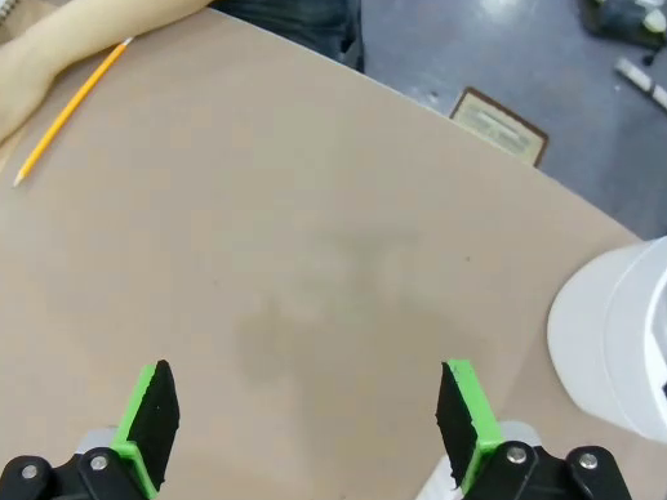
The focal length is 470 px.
Question: I'm wondering how far the white round bin at pixel (643, 339) is from the point at (90, 165). (Unit: centimetres) Roughly is fine.
Answer: 42 cm

Question: The white round bin at pixel (643, 339) or the point at (343, 253), which one's closer?
Answer: the white round bin at pixel (643, 339)

Question: Compute the depth of the point at (25, 124) in camera coordinates. (Unit: centimetres) Roughly is fine.
Answer: 37 cm

Question: What is the depth value of the point at (36, 206), in centimetres? Roughly is fine.
Answer: 36 cm

Question: Please give distance of the point at (493, 12) from the point at (25, 124). (Unit: centimetres) Roughly is fine.
Answer: 144 cm

Question: How far away does the point at (493, 12) sit from the point where this was shot, in centimetres? Roughly is fine.
Answer: 135 cm

